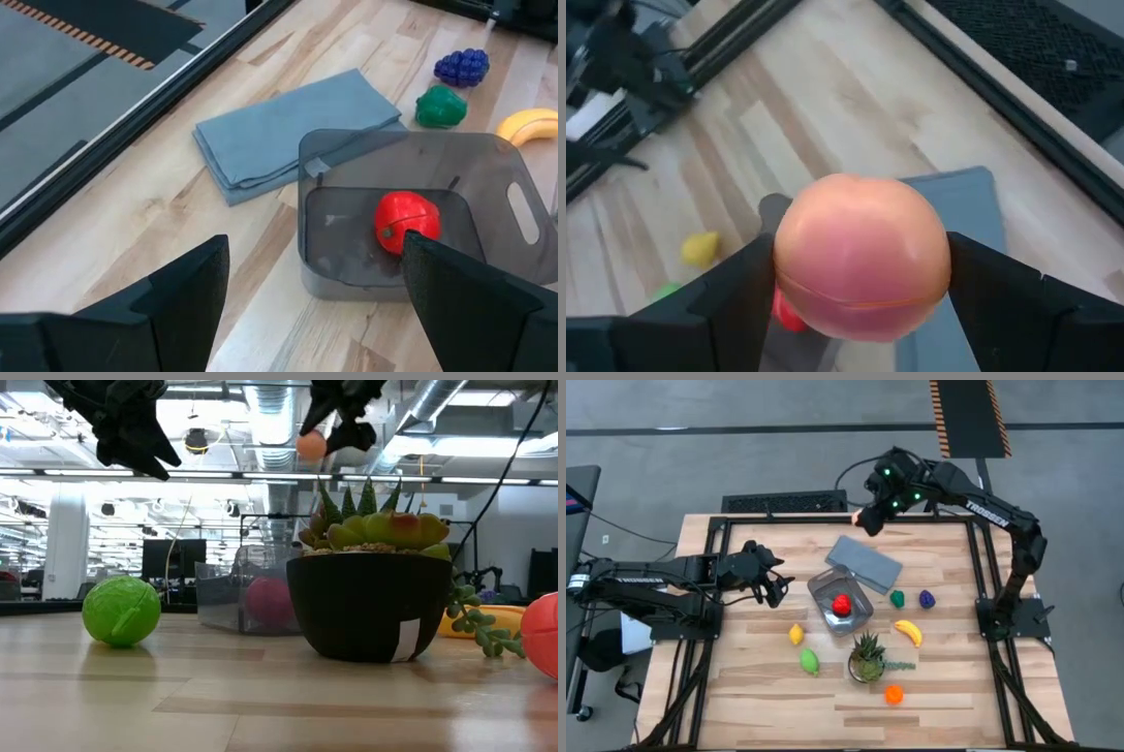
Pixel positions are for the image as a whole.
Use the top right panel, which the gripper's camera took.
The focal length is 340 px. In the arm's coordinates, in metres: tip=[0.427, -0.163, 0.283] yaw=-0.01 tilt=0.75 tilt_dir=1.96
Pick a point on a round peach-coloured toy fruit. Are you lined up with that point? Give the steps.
Round peach-coloured toy fruit: pixel (862, 271)
Where the gripper would land if it went straight down: (859, 244)
Offset right in the picture ≈ 0.007 m
Offset up in the picture ≈ -0.010 m
Picture right, in the arm's axes = (cos(yaw), sin(yaw)) = (cos(-0.01), sin(-0.01)) = (1.000, -0.010)
Picture up, in the arm's axes = (-sin(yaw), cos(yaw)) = (0.010, 1.000)
Move = offset right * picture right + offset up * picture up = 0.007 * (1.000, -0.010) + (-0.010) * (0.010, 1.000) = (0.007, -0.010) m
Target = tip + move = (0.427, -0.163) + (0.007, -0.010) = (0.434, -0.173) m
Distance to move = sqrt(0.007^2 + (-0.010)^2) = 0.012 m
Lined up (within 0.02 m)? 0.012 < 0.02, so yes
